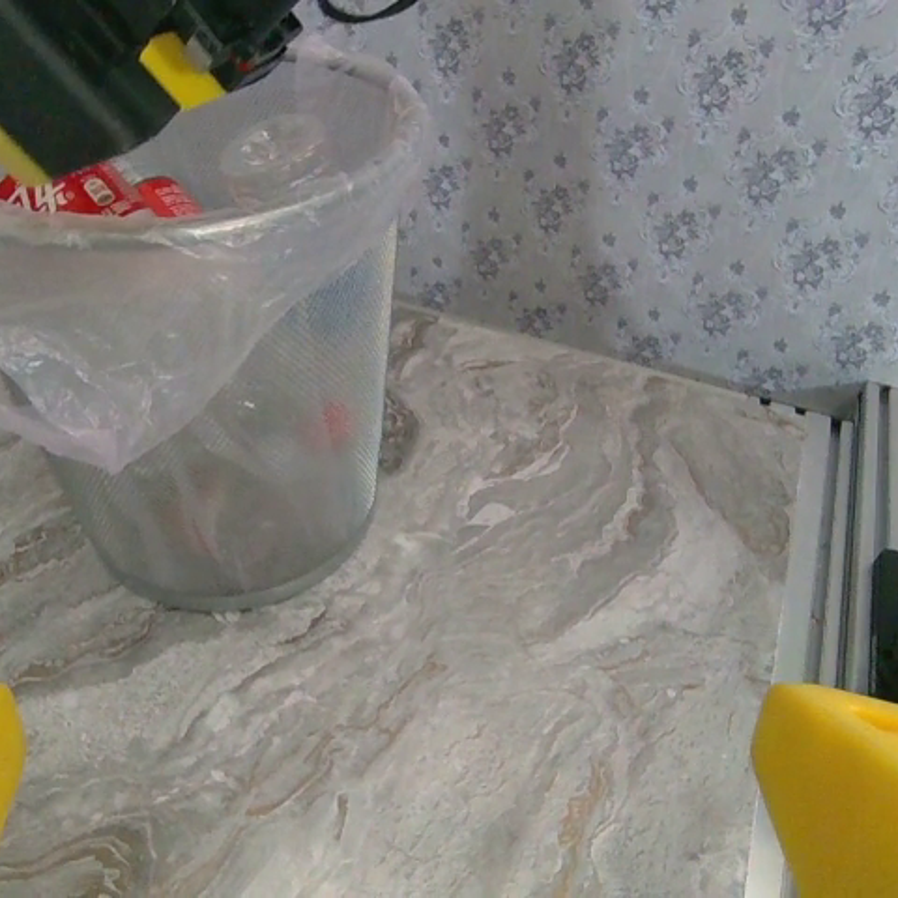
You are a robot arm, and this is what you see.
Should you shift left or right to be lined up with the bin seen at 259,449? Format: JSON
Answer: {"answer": "left"}
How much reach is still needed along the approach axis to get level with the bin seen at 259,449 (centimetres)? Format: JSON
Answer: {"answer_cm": 29.3}
